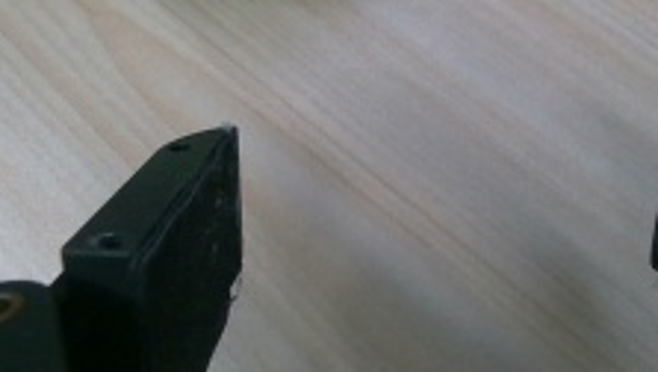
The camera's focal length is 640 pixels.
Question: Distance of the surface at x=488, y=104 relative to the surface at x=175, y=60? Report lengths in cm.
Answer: 7 cm.

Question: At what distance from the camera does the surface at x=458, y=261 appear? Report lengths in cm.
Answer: 13 cm.

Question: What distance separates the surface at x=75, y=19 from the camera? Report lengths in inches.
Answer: 6 in.

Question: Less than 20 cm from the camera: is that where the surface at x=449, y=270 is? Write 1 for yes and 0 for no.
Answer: 1

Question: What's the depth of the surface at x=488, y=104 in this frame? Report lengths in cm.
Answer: 13 cm.

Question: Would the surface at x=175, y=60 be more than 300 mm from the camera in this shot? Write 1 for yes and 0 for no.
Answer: 0

